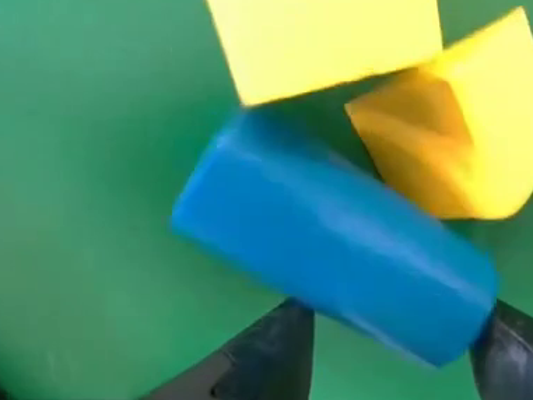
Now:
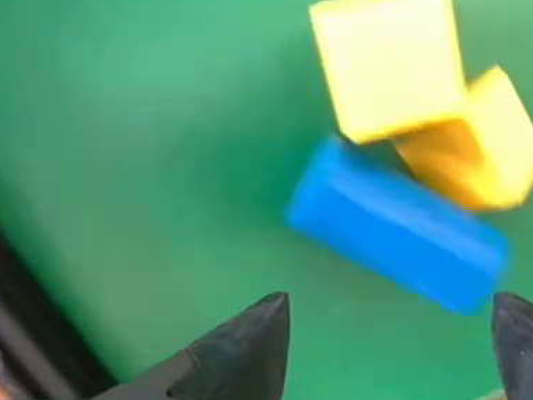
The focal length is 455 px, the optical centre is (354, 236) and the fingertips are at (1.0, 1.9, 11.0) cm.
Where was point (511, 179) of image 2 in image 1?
[513, 171]
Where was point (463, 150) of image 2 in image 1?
[441, 121]
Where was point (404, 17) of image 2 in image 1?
out of view
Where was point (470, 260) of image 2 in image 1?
[439, 293]
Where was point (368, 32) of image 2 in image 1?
out of view
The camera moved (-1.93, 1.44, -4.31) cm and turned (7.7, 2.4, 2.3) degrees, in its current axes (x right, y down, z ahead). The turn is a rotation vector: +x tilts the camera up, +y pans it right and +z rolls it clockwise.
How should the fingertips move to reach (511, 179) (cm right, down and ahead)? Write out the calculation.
In image 1: (513, 171)
Lens distortion: small
With the camera's turn undone = (513, 171) rotated by (-7.7, -2.4, -2.3) degrees = (489, 227)
Parallax in y = 227 − 179 = 48 px
Pixels from centre = 227 − 236 = -9 px
Depth = (focal length × move down − pixels from centre × move ahead) / parallax = (455 × 1.44 − (-9) × (-4.31)) / 48 = (655.2 − 38.79) / 48 = 616.41 / 48 = 12.8 cm
Right of the camera = (x − centre x) × depth / focal length = (511 − 354) × 12.8 / 455 = 4.4 cm
Down from the camera = (y − centre y) × depth / focal length = (179 − 236) × 12.8 / 455 = -1.6 cm
Offset = (right, down, depth) − fingertips = (4.4, -1.6, 12.8) − (1.0, 1.9, 11.0) = (3.4, -3.5, 1.8) cm
Would the fingertips close on that exact spot? no
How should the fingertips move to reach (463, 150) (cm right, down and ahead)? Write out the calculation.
In image 1: (441, 121)
Lens distortion: small
With the camera's turn undone = (441, 121) rotated by (-7.7, -2.4, -2.3) degrees = (416, 182)
Parallax in x = 416 − 463 = -47 px
Pixels from centre = 416 − 354 = 62 px
Depth = (focal length × move right − pixels from centre × move ahead) / parallax = (455 × (-1.93) − 62 × (-4.31)) / (-47) = (-878.15 − (-267.22)) / (-47) = -610.93 / (-47) = 13.0 cm
Right of the camera = (x − centre x) × depth / focal length = (463 − 354) × 13.0 / 455 = 3.1 cm
Down from the camera = (y − centre y) × depth / focal length = (150 − 236) × 13.0 / 455 = -2.5 cm
Offset = (right, down, depth) − fingertips = (3.1, -2.5, 13.0) − (1.0, 1.9, 11.0) = (2.1, -4.4, 2.0) cm
Would the fingertips close on that exact spot? no
